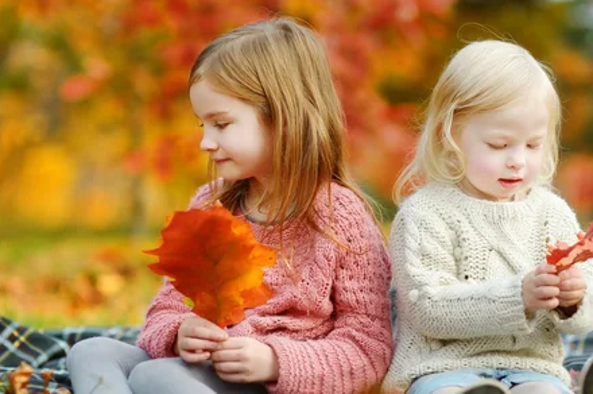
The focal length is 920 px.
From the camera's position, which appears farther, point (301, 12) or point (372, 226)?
point (301, 12)

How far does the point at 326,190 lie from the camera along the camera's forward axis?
2.67 meters

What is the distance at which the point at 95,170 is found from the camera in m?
17.2

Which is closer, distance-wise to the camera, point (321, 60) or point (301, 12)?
point (321, 60)

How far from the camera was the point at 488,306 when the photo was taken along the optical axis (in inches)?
92.5

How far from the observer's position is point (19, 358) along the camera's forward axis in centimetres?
325

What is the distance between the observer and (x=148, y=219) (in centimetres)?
1464

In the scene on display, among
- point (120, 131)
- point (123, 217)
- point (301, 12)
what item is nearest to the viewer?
point (301, 12)

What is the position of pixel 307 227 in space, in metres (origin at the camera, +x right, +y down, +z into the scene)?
(0.03, 0.09, 2.65)

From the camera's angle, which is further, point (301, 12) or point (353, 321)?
point (301, 12)

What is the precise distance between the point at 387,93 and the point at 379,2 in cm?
634

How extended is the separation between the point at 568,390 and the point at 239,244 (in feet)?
3.12

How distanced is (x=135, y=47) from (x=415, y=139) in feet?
24.2

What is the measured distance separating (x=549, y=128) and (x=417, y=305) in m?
0.65

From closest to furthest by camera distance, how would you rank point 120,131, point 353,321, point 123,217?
point 353,321, point 120,131, point 123,217

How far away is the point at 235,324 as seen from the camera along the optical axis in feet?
8.34

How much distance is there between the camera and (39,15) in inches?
348

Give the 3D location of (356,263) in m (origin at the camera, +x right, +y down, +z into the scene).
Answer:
(0.17, 0.19, 2.60)

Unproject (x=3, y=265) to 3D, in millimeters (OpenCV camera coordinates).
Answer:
(-2103, 490, 6671)

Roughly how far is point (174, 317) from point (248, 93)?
0.66 m

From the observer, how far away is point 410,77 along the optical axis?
1307cm

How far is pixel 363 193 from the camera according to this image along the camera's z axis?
274 cm

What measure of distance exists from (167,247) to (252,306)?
30cm
